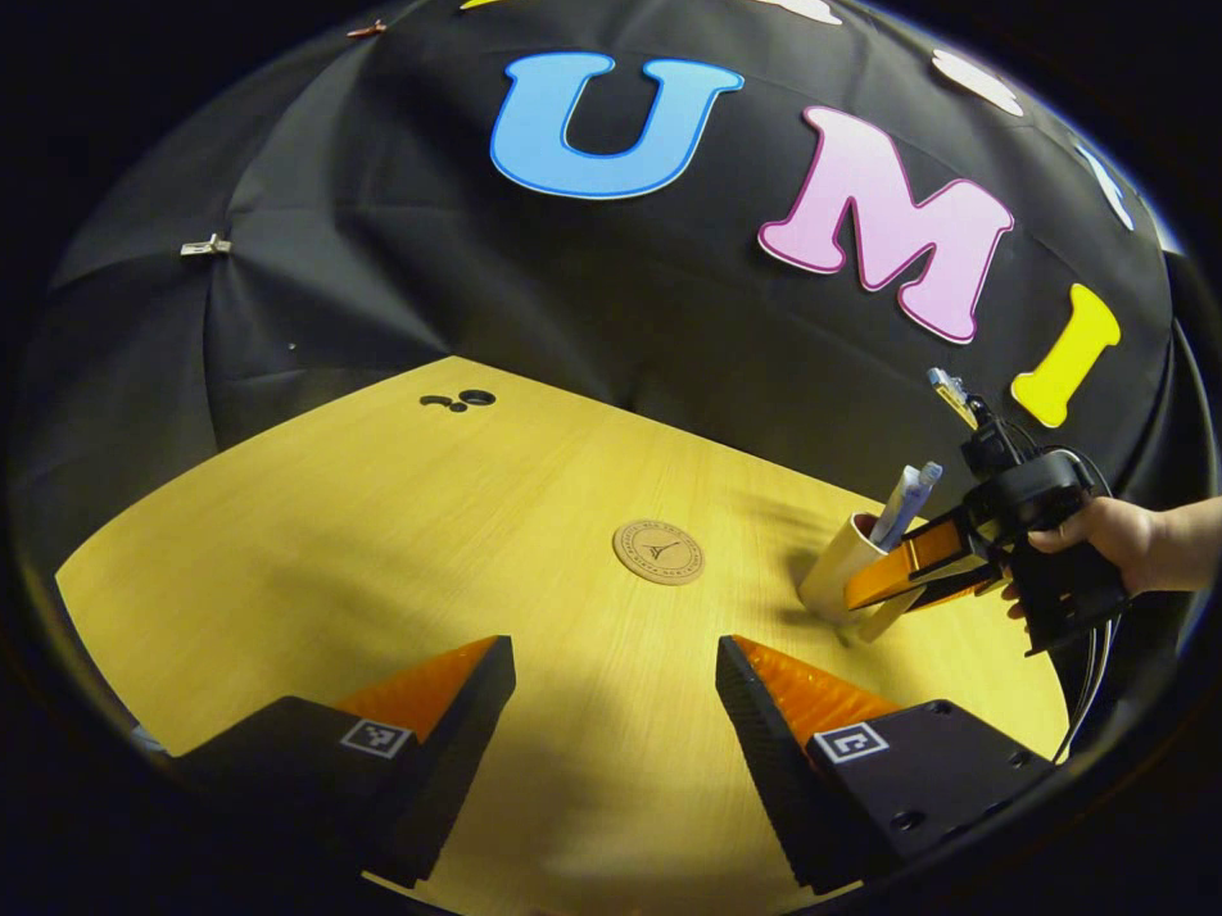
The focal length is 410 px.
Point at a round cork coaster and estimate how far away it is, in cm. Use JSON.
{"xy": [659, 552], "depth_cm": 37.5}
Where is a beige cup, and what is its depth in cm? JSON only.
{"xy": [847, 554], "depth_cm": 32.6}
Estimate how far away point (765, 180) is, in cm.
37.3
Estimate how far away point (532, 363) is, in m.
0.631
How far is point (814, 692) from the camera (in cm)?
9.8
